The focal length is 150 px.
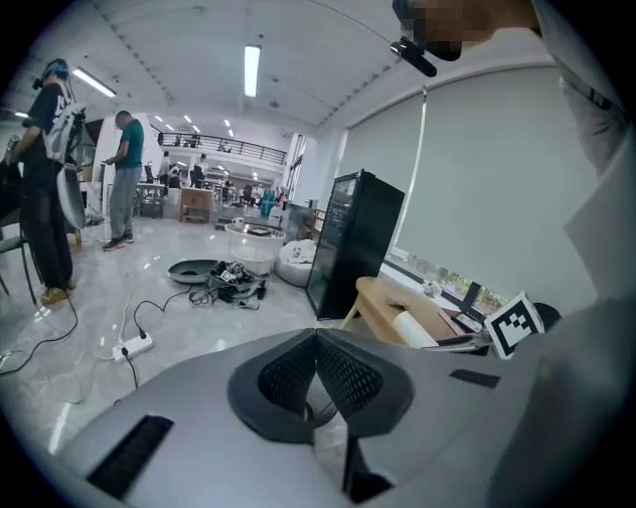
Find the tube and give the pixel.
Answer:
[413,327]

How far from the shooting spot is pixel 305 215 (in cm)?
273.6

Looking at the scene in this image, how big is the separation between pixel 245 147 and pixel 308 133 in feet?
13.365

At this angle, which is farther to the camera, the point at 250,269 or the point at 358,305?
the point at 250,269

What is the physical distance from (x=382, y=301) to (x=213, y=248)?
2.079m

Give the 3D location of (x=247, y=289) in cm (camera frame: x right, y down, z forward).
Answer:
(-54.7, 27.2, 109.4)

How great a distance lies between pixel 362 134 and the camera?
82.18 inches

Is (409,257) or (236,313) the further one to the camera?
(409,257)

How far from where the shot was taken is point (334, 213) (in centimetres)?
106.9

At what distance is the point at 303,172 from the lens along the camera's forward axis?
13.382 feet

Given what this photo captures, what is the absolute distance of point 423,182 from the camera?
1.213m

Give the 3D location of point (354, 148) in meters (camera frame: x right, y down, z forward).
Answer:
(0.633, -1.809, 2.277)

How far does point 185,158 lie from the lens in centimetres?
426.3

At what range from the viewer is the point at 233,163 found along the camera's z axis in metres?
5.461

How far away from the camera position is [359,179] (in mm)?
825

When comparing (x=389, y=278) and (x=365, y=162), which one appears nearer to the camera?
(x=389, y=278)

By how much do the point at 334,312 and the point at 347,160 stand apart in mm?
2544

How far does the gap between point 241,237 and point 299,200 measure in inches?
125.76
